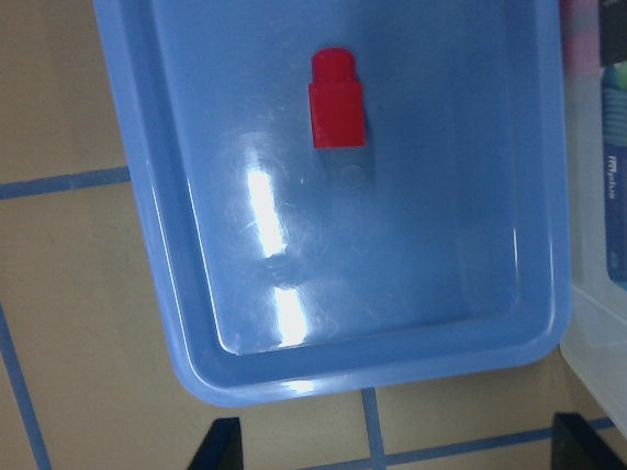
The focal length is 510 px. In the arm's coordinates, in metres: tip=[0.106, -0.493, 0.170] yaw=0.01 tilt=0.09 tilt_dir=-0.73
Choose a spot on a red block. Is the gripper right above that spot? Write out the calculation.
Red block: pixel (335, 88)
Spot straight below the gripper: (355, 280)
Gap right in the image ≈ -0.012 m
Gap up in the image ≈ 0.123 m
Image right, in the arm's axes = (cos(yaw), sin(yaw)) = (cos(0.01), sin(0.01)) = (1.000, 0.010)
Image up, in the arm's axes = (-sin(yaw), cos(yaw)) = (-0.010, 1.000)
Move = gap right × image right + gap up × image up = -0.012 × (1.000, 0.010) + 0.123 × (-0.010, 1.000) = (-0.013, 0.123) m
Target = tip + move = (0.106, -0.493) + (-0.013, 0.123) = (0.093, -0.370) m
Length of the move = √((-0.013)² + 0.123²) = 0.124 m
Lined up (within 0.02 m)? 0.124 ≥ 0.02, so no
